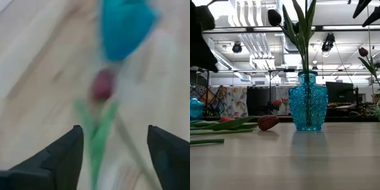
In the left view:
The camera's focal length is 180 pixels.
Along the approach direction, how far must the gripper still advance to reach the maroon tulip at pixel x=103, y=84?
Approximately 15.1 centimeters
